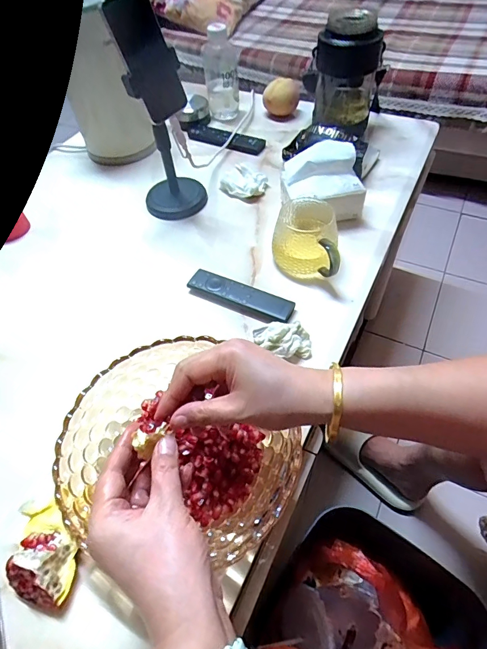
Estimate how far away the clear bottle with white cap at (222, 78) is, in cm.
82.7
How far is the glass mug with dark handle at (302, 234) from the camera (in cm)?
57.7
